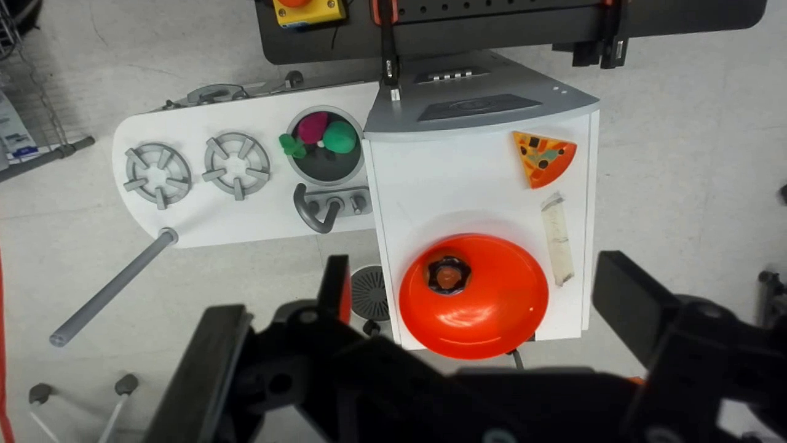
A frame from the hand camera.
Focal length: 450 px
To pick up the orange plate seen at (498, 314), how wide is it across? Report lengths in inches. I'd estimate 7.2 in.
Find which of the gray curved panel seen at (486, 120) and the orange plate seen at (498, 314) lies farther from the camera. It would be the orange plate.
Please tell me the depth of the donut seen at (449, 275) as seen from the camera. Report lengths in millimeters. Around 547 mm.
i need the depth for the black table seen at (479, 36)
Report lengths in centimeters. It's about 55.6 cm away.
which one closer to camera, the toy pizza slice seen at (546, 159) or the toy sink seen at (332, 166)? the toy pizza slice
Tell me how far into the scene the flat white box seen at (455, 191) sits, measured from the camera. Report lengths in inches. I'd say 20.7 in.
